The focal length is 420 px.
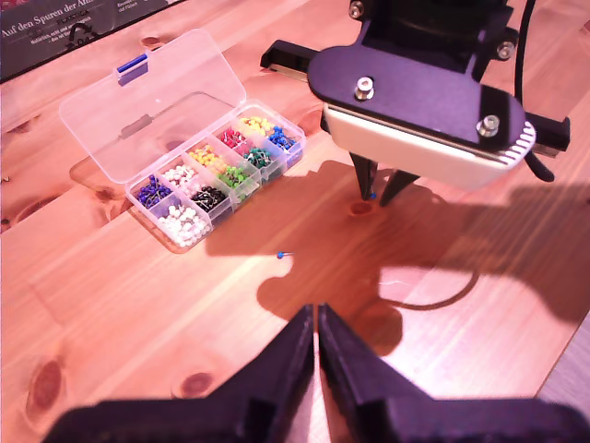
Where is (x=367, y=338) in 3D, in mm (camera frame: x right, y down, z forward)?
(40, 67, 250)

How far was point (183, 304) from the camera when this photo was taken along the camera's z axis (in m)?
0.262

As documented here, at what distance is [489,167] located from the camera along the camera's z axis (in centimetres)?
14.3

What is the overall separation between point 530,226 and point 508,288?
5.5 centimetres

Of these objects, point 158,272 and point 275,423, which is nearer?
point 275,423

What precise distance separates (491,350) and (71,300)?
0.259 meters

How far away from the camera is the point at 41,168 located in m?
0.324

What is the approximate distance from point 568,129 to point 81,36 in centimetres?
41.6

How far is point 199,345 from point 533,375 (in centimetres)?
19.3

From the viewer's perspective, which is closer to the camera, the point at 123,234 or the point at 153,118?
the point at 123,234

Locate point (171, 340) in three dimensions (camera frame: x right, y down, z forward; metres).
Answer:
(-0.078, 0.068, 0.250)

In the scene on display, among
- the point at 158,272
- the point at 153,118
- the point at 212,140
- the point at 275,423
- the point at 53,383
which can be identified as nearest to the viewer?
the point at 275,423

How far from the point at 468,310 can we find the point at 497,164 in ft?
0.473

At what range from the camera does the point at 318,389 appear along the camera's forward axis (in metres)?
0.235

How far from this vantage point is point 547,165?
1.058 feet

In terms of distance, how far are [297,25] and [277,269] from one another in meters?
0.278

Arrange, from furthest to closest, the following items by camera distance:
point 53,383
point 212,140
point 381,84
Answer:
1. point 212,140
2. point 53,383
3. point 381,84

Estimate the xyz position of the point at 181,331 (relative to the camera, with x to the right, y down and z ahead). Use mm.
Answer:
(-73, 64, 253)

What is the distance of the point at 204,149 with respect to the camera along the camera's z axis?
0.322 metres

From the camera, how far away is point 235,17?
1.426 feet

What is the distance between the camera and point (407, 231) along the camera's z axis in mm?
291

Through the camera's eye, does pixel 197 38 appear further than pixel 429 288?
Yes

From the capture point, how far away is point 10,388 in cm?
23.5
